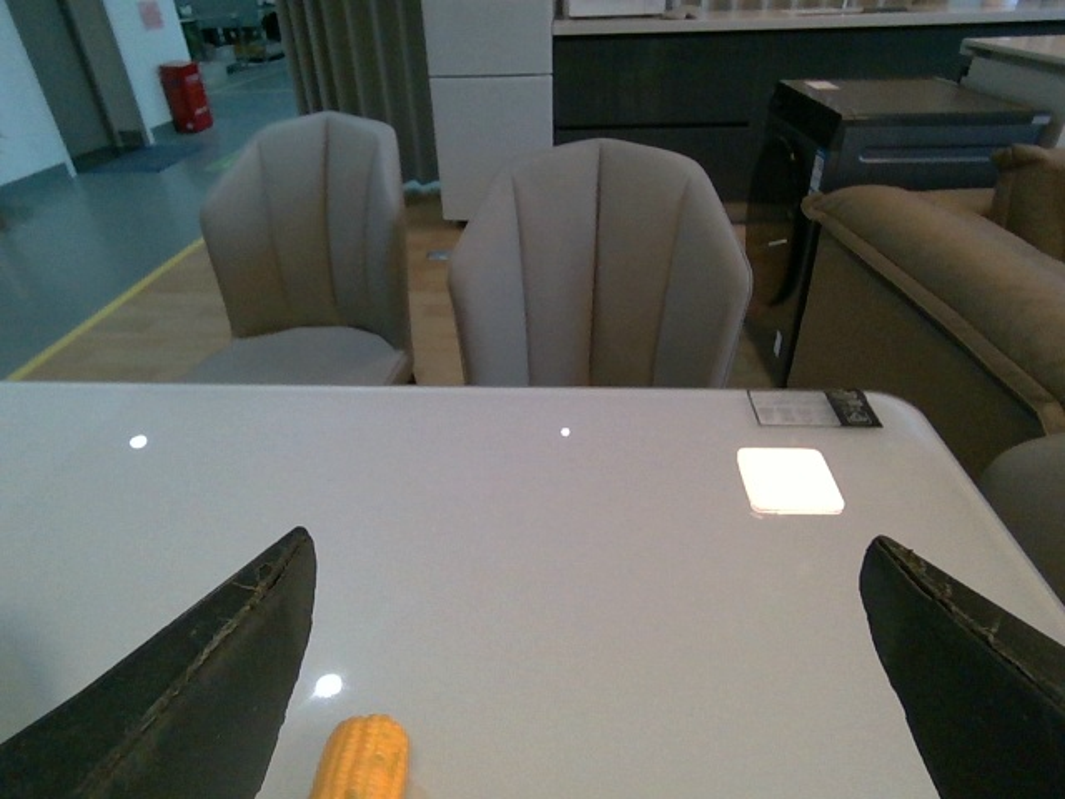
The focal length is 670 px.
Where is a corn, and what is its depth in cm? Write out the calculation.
Location: (361, 758)
Endpoints: (321, 756), (408, 756)
Apparent span = 408 - 321 = 87 px
True span ≈ 4.9 cm
Distance = focal length · true span / apparent span = 670 · 4.9 / 87 = 37.7 cm
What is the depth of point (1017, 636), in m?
0.076
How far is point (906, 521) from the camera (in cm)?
61.7
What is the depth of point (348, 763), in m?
0.367
